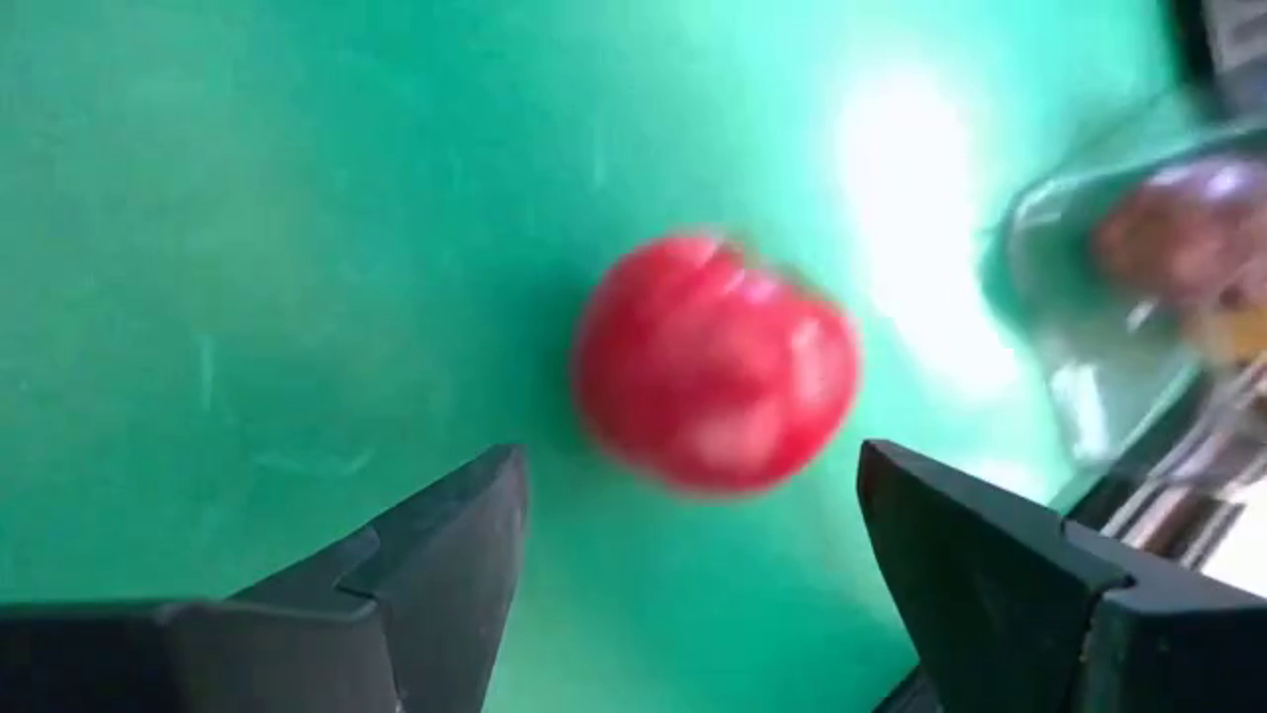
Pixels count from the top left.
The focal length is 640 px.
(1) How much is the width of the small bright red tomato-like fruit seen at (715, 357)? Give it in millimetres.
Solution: I'd put it at 65 millimetres.
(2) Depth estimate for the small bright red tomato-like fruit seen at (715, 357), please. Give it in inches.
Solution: Close to 5.4 inches.
